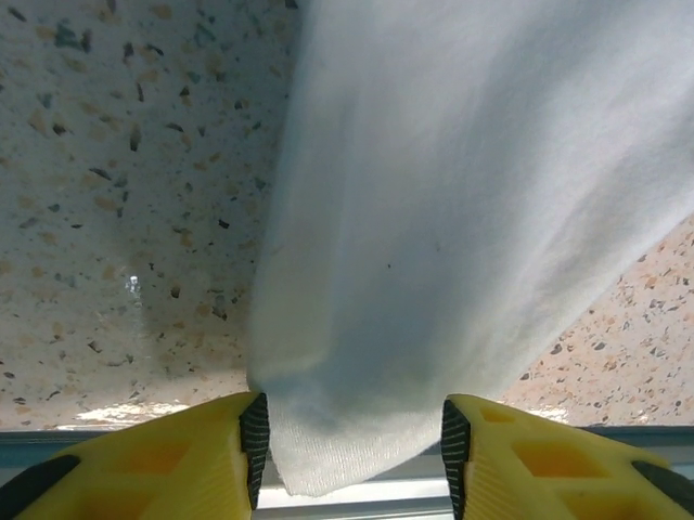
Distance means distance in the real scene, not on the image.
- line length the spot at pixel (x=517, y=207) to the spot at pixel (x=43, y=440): 12.7 cm.
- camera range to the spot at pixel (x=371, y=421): 11.6 cm.
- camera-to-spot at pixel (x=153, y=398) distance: 10.2 cm.
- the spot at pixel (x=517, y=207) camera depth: 9.8 cm.
